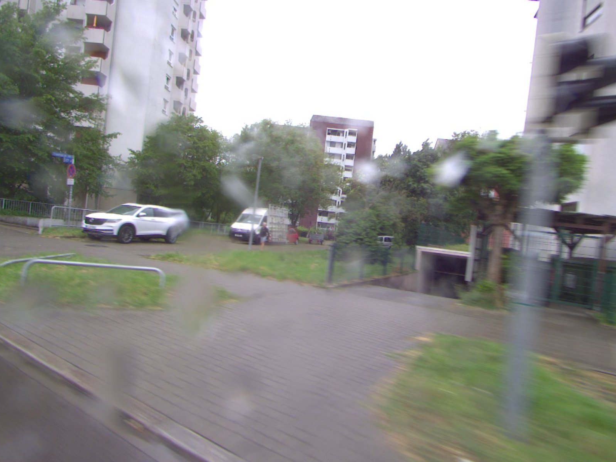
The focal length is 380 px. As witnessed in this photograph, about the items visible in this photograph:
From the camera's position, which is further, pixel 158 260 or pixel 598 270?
pixel 158 260

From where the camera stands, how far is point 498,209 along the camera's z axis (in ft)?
30.6

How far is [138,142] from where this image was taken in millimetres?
39873

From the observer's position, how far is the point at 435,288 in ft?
78.6

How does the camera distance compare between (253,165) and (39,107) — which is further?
(253,165)

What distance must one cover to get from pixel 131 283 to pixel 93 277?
0.98 m

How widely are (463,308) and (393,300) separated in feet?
5.29

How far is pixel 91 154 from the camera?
92.6ft

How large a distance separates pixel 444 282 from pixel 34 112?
1118 inches

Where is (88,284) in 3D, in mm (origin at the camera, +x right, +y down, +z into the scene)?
(-3600, 852, 6440)

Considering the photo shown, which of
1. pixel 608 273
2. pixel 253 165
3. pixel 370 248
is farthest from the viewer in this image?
pixel 253 165

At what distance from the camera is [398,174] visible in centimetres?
4113

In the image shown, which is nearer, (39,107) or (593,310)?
(593,310)

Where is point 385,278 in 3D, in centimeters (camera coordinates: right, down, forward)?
(290, 169, 1403)

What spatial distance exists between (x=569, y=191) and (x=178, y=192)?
40.0 m

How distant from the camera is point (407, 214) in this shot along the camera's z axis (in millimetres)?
36725

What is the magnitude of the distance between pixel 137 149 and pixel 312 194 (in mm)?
19087

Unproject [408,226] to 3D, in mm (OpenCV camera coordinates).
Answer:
(10642, -504, 39586)

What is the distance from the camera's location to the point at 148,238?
59.4 ft

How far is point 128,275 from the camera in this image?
25.0 ft

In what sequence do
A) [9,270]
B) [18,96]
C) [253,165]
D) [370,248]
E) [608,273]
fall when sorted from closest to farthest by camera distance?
1. [9,270]
2. [608,273]
3. [370,248]
4. [18,96]
5. [253,165]

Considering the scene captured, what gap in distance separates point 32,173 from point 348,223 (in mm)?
20210

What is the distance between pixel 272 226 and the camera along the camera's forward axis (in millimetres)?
28264
